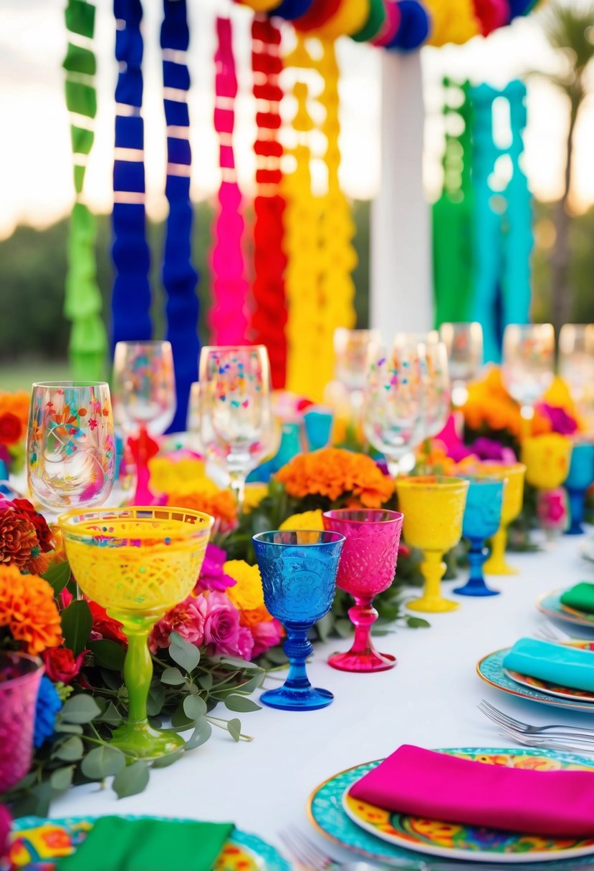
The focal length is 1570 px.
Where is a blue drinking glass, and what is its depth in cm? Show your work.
Pixel: (297, 603)
Endpoints: (297, 709), (300, 529)
Apparent size = sqrt((300 - 297)**2 + (709 - 529)**2) = 180 px
Physical size ~ 14.5 cm
Depth = focal length * physical size / apparent size = 1570 * 14.5 / 180 = 126.5 cm
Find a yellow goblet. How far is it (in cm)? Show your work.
Pixel: (137, 591)
Endpoints: (133, 508), (144, 758)
Apparent size = sqrt((144 - 133)**2 + (758 - 508)**2) = 250 px
Physical size ~ 18.5 cm
Depth = focal length * physical size / apparent size = 1570 * 18.5 / 250 = 116.2 cm
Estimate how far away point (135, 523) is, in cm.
123.5
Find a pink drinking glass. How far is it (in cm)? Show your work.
Pixel: (365, 577)
Endpoints: (362, 670), (367, 509)
Apparent size = sqrt((367 - 362)**2 + (670 - 509)**2) = 161 px
Physical size ~ 14.1 cm
Depth = focal length * physical size / apparent size = 1570 * 14.1 / 161 = 137.5 cm
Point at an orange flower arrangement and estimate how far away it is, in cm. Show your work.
Pixel: (336, 476)
Endpoints: (279, 470), (393, 484)
Apparent size = sqrt((393 - 279)**2 + (484 - 470)**2) = 115 px
Physical size ~ 11.4 cm
Depth = focal length * physical size / apparent size = 1570 * 11.4 / 115 = 155.6 cm
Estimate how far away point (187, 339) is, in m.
2.31
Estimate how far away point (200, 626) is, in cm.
129.4
